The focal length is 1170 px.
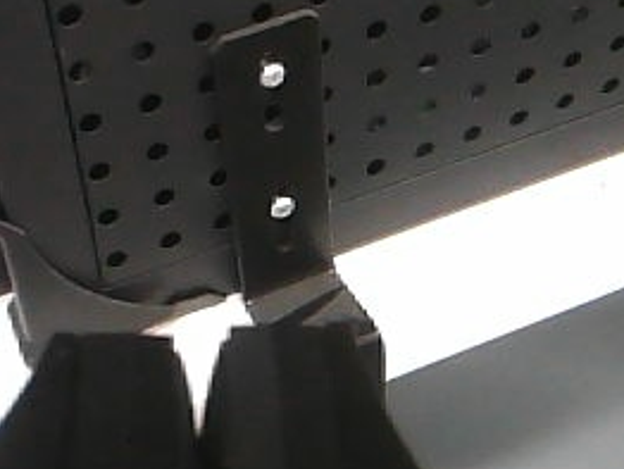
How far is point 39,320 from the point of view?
31.5 cm

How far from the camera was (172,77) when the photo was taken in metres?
0.282

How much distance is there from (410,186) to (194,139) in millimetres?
78

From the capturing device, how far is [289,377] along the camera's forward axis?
104mm

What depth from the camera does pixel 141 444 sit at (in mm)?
90

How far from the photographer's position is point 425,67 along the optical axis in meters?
0.321

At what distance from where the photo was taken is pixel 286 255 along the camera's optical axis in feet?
1.103

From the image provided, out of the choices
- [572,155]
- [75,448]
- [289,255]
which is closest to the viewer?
[75,448]

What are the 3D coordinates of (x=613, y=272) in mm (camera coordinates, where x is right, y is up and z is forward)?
(92, -11, 377)

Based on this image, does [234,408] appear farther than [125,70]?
No

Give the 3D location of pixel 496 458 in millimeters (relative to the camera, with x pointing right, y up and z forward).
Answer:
(195, -237, 1325)

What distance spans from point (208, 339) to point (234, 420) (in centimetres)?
23.9

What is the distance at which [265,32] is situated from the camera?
0.282 meters

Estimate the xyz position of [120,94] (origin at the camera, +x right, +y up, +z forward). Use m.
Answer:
(-0.046, 0.033, 0.278)

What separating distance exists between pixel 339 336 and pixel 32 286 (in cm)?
20.7

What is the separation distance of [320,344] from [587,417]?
4.264 ft

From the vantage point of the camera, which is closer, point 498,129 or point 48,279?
point 48,279

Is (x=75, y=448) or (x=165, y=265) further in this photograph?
(x=165, y=265)

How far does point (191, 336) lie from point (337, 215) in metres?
0.054

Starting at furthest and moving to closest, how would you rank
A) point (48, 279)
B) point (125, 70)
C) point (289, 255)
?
point (289, 255) → point (48, 279) → point (125, 70)

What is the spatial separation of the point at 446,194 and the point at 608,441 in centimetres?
104.5

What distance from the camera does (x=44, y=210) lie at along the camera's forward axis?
0.291 m

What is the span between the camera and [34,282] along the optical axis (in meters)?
0.305
